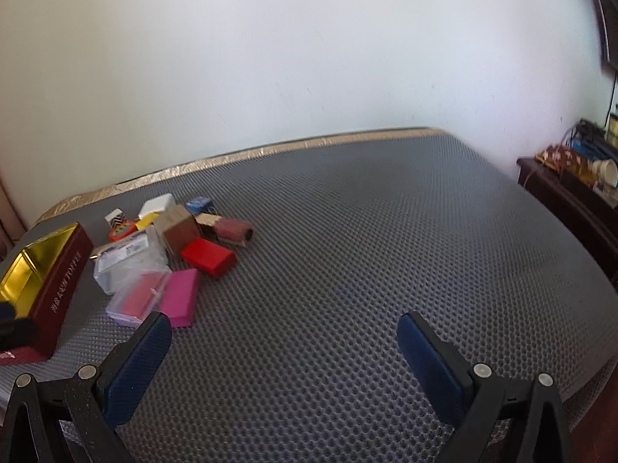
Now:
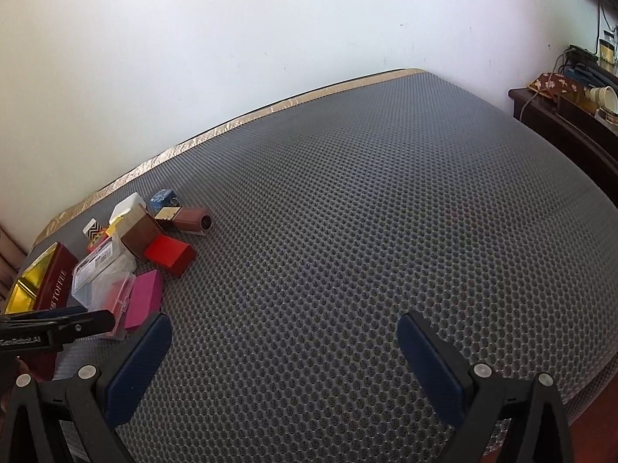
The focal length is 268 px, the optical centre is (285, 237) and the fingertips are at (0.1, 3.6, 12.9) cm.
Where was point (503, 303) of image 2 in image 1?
[496, 330]
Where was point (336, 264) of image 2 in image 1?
[359, 284]
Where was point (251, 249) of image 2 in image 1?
[286, 264]
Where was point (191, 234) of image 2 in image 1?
[230, 243]
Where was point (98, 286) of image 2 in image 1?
[122, 275]
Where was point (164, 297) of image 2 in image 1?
[200, 296]
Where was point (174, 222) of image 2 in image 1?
[215, 229]
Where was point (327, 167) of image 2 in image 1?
[356, 203]
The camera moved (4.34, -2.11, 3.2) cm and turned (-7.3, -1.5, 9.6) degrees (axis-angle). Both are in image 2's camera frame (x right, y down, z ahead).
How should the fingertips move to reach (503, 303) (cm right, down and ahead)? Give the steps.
In image 1: (496, 330)
Lens distortion: large, but it mostly cancels out here
Corrected for the turn = (496, 330) rotated by (7.3, 1.5, -9.6) degrees = (511, 259)
Disparity in y = 259 - 303 = -44 px
Pixels from centre = 259 - 237 = 22 px
Depth = (focal length × move down - pixels from centre × move ahead) / disparity = (268 × (-2.11) - 22 × 3.2) / (-44) = (-565.48 - 70.4) / (-44) = -635.88 / (-44) = 14.5 cm
Right of the camera ≈ 16.1 cm
Down from the camera ≈ 4.9 cm
Offset = (right, down, depth) - fingertips = (16.1, 4.9, 14.5) - (0.1, 3.6, 12.9) = (16.0, 1.3, 1.6) cm
Between the fingers? no
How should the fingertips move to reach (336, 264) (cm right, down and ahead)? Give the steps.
In image 1: (359, 284)
Lens distortion: too large to triangulate
Depth ≈ 20.5 cm
Right of the camera = (x - centre x) × depth / focal length = (336 - 285) × 20.5 / 268 = 3.9 cm
Down from the camera = (y - centre y) × depth / focal length = (264 - 237) × 20.5 / 268 = 2.1 cm
Offset = (right, down, depth) - fingertips = (3.9, 2.1, 20.5) - (0.1, 3.6, 12.9) = (3.8, -1.5, 7.6) cm
Between the fingers? no
